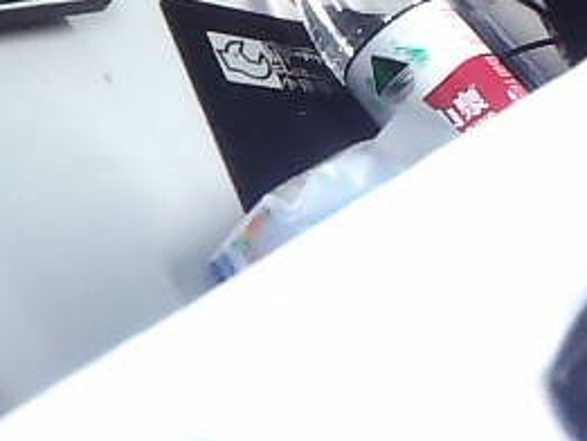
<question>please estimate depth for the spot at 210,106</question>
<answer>43.8 cm</answer>
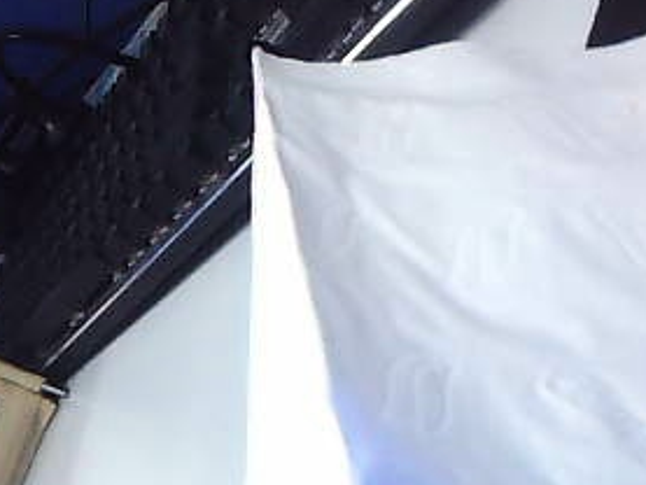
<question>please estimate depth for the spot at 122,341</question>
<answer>54.5 cm</answer>
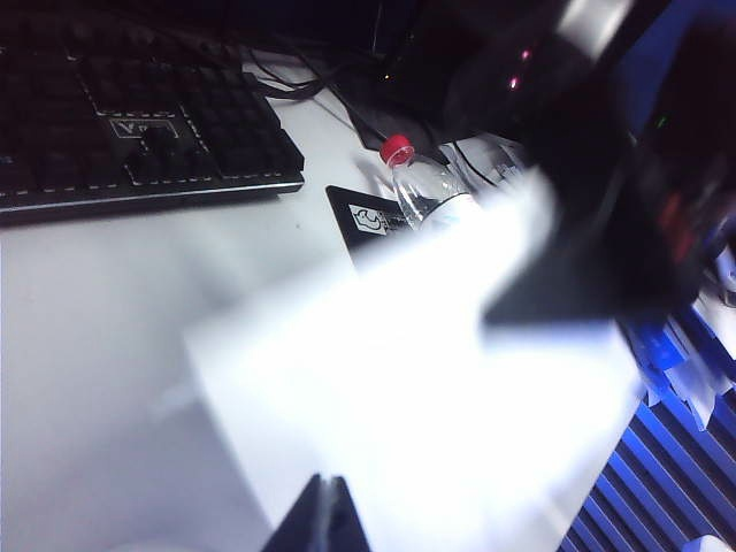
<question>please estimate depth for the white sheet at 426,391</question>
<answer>38.1 cm</answer>
